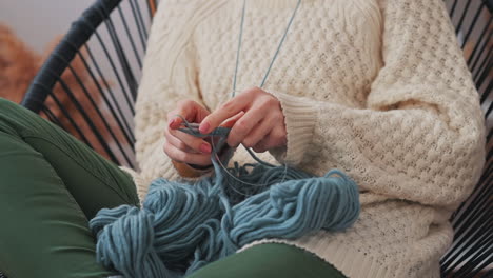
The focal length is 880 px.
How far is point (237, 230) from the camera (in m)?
1.097
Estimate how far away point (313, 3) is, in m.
1.463
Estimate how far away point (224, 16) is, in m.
1.522
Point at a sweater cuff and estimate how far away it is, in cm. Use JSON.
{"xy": [295, 127], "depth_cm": 119.4}
